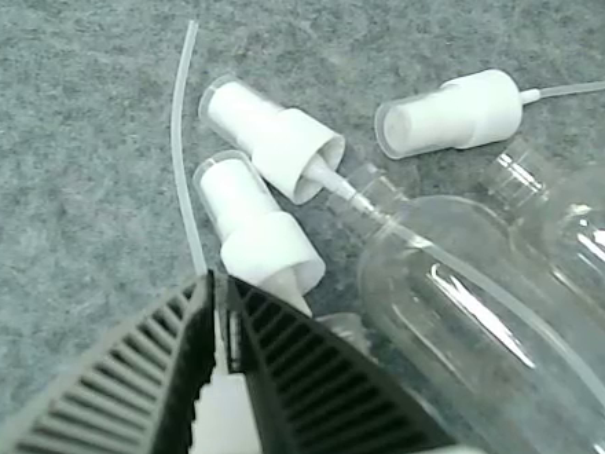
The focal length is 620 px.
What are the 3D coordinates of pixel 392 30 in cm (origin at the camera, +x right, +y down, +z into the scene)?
(3.0, -6.6, 20.7)

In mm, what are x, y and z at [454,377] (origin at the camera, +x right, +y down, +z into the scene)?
(39, 39, 164)

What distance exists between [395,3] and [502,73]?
4.6 centimetres

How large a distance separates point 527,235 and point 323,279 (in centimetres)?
6.0

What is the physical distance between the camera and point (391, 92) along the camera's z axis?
0.654 feet

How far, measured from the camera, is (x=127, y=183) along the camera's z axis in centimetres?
16.9

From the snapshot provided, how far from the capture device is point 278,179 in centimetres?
17.4

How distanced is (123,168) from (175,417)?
0.093 metres

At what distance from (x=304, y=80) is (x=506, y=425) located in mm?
115

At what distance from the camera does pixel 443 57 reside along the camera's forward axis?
8.14 inches

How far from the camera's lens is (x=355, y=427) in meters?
0.085

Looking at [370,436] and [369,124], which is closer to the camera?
[370,436]

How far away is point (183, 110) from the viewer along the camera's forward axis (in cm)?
18.0

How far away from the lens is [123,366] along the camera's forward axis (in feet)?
0.323

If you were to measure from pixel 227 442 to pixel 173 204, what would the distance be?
6.5cm

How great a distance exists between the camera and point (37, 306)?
0.154m

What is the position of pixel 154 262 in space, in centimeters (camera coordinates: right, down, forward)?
(-3.9, 0.9, 16.2)

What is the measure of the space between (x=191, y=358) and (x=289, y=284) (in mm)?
49

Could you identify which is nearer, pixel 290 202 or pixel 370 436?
pixel 370 436

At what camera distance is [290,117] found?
17.6 centimetres

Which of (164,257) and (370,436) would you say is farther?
(164,257)
